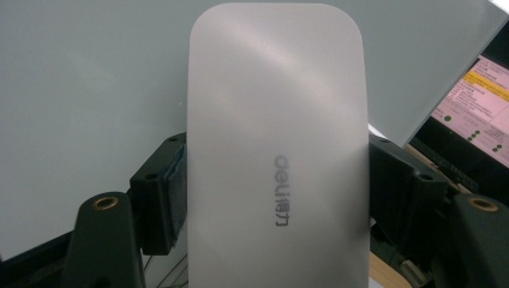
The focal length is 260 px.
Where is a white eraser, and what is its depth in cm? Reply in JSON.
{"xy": [277, 181], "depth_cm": 8.8}
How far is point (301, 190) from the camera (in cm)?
8.7
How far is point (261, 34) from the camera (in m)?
0.09
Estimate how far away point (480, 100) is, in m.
1.24
